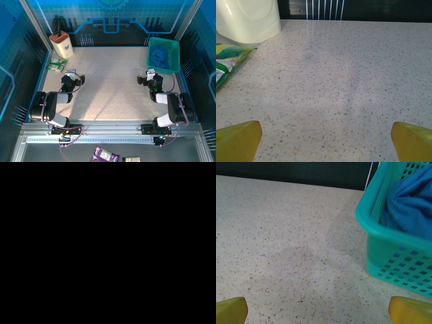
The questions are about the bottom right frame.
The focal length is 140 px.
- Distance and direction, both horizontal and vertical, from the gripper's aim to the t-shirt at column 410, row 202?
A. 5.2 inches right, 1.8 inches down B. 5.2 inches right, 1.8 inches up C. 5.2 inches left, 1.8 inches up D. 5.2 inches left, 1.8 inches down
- B
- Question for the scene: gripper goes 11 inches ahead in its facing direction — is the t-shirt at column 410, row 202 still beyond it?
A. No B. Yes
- A
